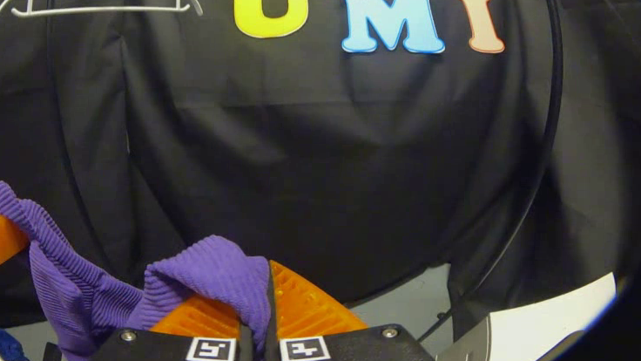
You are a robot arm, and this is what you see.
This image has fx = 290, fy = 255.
Query: Camera distance of the point at x=164, y=326? I need it in inches.
Result: 3.1 inches.
Query: If I'm looking through this camera, how far away is the point at x=422, y=287? I need it in inches.
Result: 48.4 inches.
Query: depth of the point at x=160, y=24
I need it in inches.
Result: 31.8 inches.
Query: How much is the distance from the point at x=422, y=287 to the point at x=64, y=125? I need it in inches.
Result: 67.7 inches.
Query: Give me the depth of the point at x=213, y=197. I need it in inches.
Result: 40.7 inches.
Query: How far does the camera sit from the point at x=64, y=125? I need it in inches.
Result: 26.5 inches.
Query: distance from camera to the point at x=259, y=157? I need it in inches.
Result: 37.7 inches.
Query: Please determine how far apart the point at x=160, y=24 and the point at x=213, y=197 are. I need it in inches.
Result: 32.7 inches.
